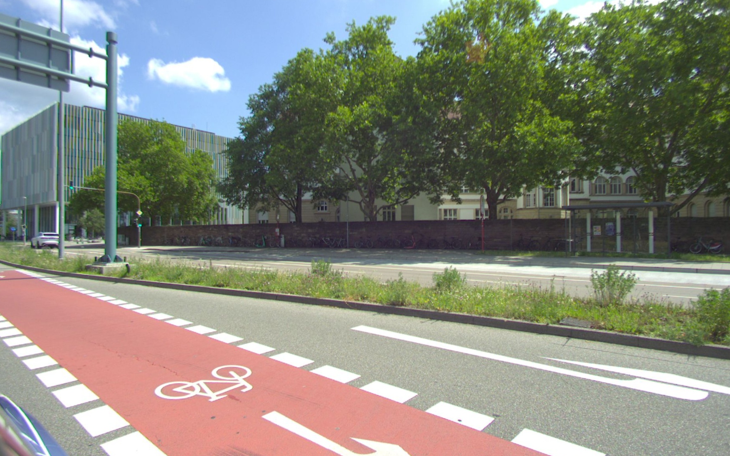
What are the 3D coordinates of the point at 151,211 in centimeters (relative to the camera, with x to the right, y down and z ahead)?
(-2709, -200, 5232)

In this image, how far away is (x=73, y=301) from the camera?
8.45 m

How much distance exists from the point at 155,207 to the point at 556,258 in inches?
2100

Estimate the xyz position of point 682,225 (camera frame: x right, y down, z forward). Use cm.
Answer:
(2022, -13, 2660)

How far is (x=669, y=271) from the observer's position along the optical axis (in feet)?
51.6

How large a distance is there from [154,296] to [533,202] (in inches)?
2145

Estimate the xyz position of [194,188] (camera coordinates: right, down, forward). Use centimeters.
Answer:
(-2110, -482, 5104)

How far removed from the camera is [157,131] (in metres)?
52.7

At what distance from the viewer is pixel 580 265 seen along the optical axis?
17786 millimetres

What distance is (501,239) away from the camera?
30.2 m

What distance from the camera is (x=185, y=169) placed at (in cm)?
5162

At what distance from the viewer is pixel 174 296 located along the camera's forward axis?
9051 millimetres

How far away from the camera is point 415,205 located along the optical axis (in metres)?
44.4

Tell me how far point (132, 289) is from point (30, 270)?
329 inches

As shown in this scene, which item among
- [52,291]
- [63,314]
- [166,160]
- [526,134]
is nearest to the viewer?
[63,314]

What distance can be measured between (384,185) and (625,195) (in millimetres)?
42419

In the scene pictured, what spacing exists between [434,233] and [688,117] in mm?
16590

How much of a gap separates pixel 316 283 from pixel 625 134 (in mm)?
21441

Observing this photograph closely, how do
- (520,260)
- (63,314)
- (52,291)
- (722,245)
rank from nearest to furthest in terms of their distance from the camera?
(63,314) < (52,291) < (520,260) < (722,245)

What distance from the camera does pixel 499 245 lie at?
99.0 feet

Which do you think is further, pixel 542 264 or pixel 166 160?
pixel 166 160

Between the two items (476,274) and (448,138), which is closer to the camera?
(476,274)

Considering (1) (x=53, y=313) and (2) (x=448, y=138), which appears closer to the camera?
(1) (x=53, y=313)
